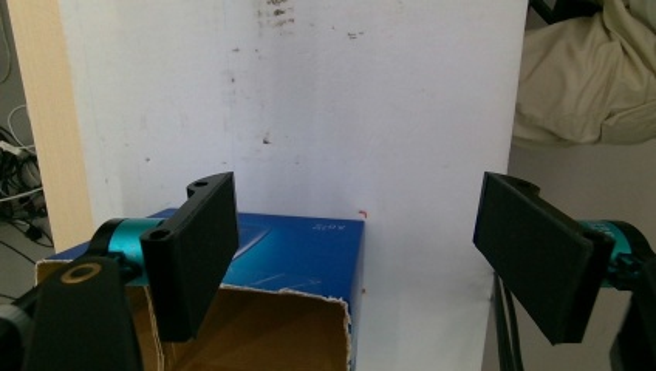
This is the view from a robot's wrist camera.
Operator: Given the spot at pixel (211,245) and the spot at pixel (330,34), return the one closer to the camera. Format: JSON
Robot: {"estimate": "spot at pixel (211,245)"}
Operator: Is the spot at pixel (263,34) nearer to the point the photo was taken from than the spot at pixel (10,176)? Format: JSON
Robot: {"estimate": true}
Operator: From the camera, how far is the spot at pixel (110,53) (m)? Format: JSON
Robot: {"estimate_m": 0.387}
